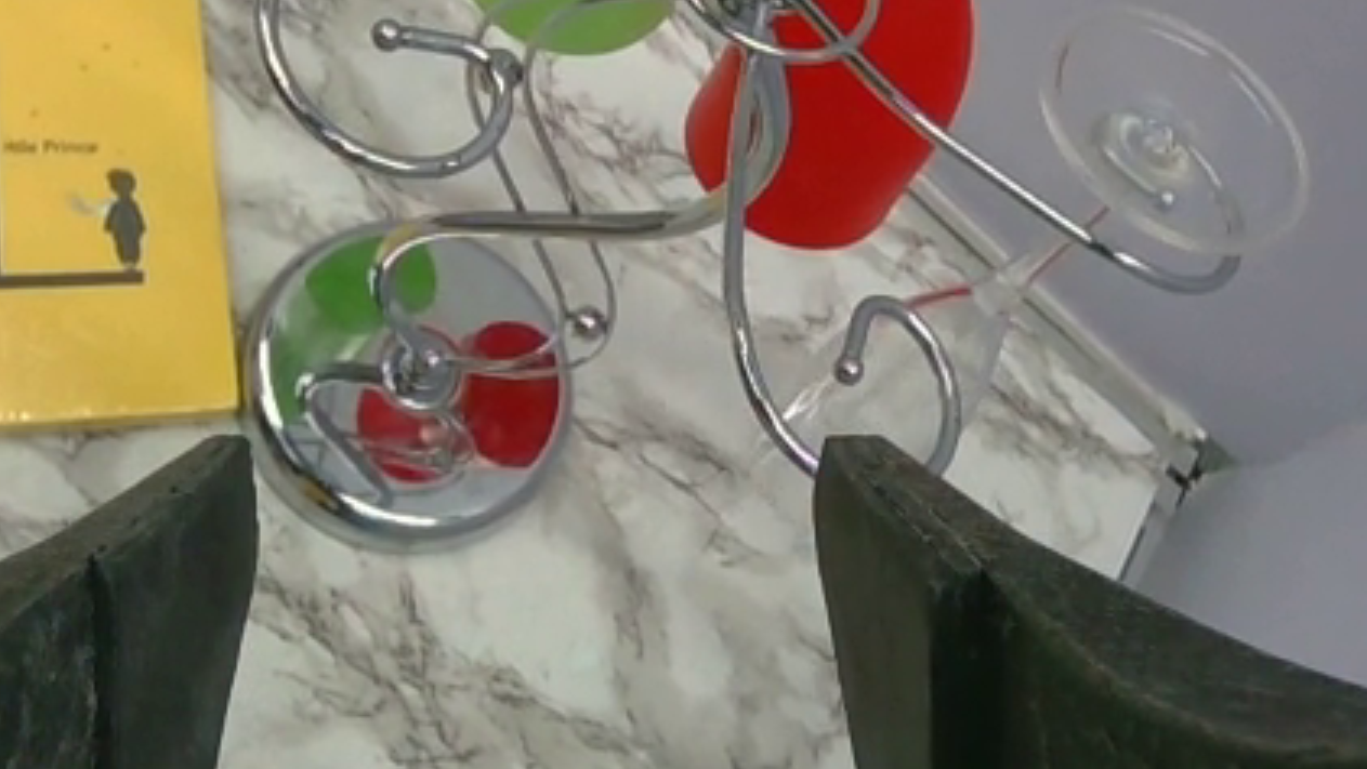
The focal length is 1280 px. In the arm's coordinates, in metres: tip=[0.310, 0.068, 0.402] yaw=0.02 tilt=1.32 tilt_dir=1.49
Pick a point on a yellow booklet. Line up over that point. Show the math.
Yellow booklet: pixel (24, 212)
Spot straight below the gripper: (183, 749)
Offset right in the picture ≈ -0.086 m
Offset up in the picture ≈ 0.200 m
Picture right, in the arm's axes = (cos(yaw), sin(yaw)) = (cos(0.02), sin(0.02)) = (1.000, 0.020)
Picture up, in the arm's axes = (-sin(yaw), cos(yaw)) = (-0.020, 1.000)
Move = offset right × picture right + offset up × picture up = -0.086 × (1.000, 0.020) + 0.200 × (-0.020, 1.000) = (-0.090, 0.198) m
New position = tip + move = (0.310, 0.068) + (-0.090, 0.198) = (0.220, 0.266) m
Length of the move = √((-0.090)² + 0.198²) = 0.217 m
Lined up before moving (within 0.02 m)? 0.217 ≥ 0.02, so no
